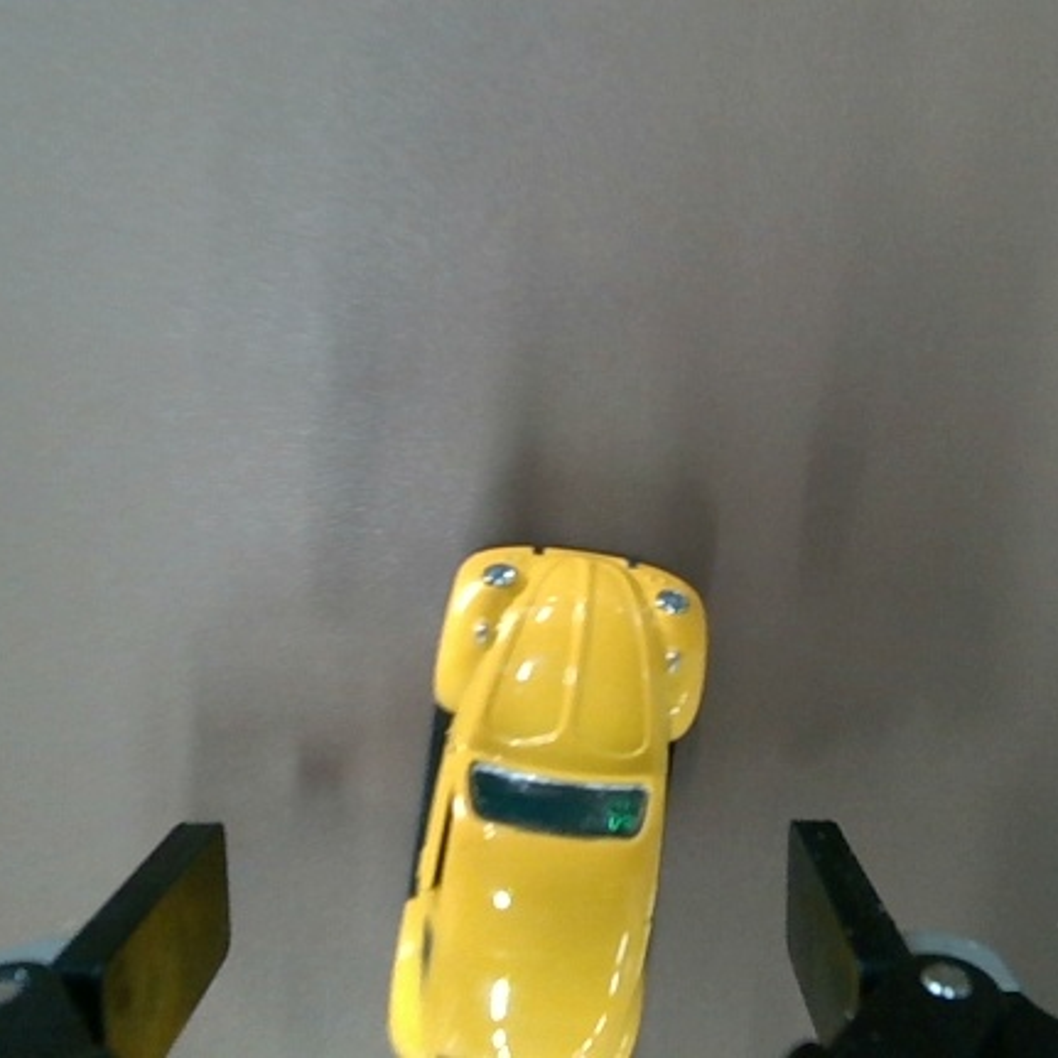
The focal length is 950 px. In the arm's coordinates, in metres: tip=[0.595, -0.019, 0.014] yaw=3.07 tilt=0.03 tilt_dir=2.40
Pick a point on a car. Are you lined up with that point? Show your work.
Car: at (543, 811)
Going straight down, the gripper lands at: (510, 839)
Gap right in the picture ≈ 0.006 m
Gap up in the picture ≈ 0.010 m
Picture right, in the arm's axes = (cos(yaw), sin(yaw)) = (cos(3.07), sin(3.07)) = (-0.997, 0.072)
Picture up, in the arm's axes = (-sin(yaw), cos(yaw)) = (-0.072, -0.997)
Move = gap right * picture right + gap up * picture up = 0.006 * (-0.997, 0.072) + 0.010 * (-0.072, -0.997) = (-0.007, -0.010) m
Goal = tip + move = (0.595, -0.019) + (-0.007, -0.010) = (0.588, -0.029) m
Distance to move = sqrt((-0.007)^2 + (-0.010)^2) = 0.012 m
Lined up (within 0.02 m)? 0.012 < 0.02, so yes
